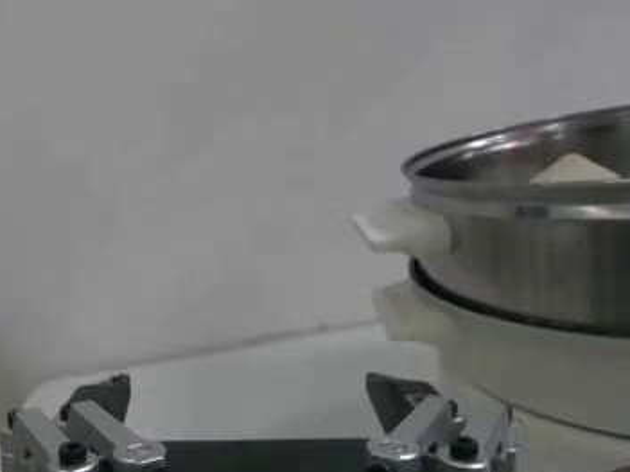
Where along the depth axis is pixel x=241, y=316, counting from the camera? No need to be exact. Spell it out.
Seventy-one centimetres.
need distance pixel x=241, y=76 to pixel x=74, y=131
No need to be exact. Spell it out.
Twenty centimetres.
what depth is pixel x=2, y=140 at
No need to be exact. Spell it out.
Sixty-three centimetres.
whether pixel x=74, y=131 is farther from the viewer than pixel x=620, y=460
Yes.
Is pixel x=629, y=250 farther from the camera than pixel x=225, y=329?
No.
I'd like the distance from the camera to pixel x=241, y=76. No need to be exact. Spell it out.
Sixty-five centimetres.
